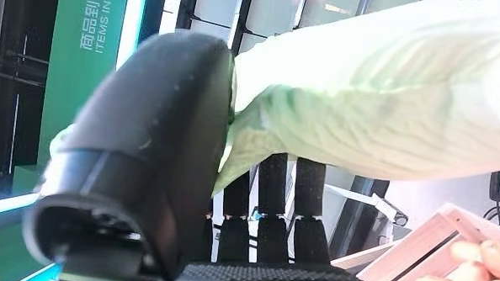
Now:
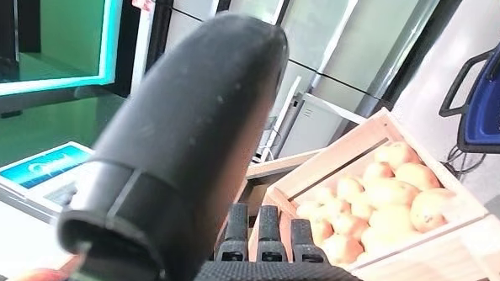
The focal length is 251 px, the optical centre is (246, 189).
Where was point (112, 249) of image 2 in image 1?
on the gripper
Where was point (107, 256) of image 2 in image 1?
on the gripper
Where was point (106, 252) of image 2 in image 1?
on the gripper
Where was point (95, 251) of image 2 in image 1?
on the gripper
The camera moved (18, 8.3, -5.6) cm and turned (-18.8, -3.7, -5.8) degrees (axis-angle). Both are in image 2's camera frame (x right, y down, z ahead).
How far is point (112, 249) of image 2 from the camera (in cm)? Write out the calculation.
In image 1: it moves with the camera, so can't triangulate
Depth by eye ≈ 5.3 cm
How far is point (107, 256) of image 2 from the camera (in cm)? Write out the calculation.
In image 1: it moves with the camera, so can't triangulate
Depth by eye ≈ 5.3 cm
